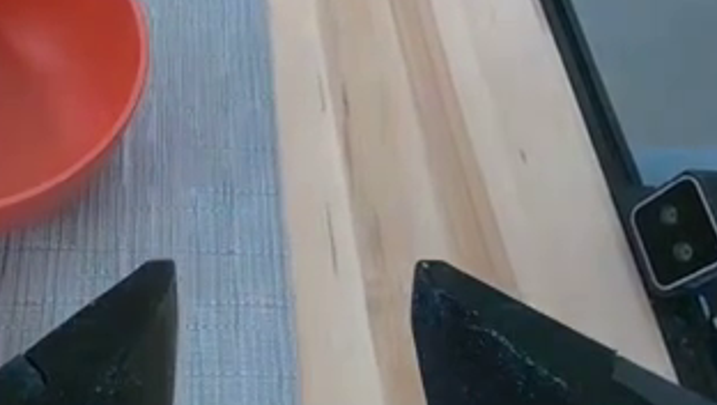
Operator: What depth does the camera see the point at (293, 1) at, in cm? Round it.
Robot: 41 centimetres
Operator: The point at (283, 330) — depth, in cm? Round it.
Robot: 33 centimetres
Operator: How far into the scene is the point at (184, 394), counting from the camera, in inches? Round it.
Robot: 12 inches
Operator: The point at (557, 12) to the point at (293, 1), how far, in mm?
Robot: 163 millimetres
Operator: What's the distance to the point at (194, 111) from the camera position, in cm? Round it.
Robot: 36 centimetres
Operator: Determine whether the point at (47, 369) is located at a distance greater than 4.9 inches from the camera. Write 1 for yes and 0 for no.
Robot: 0
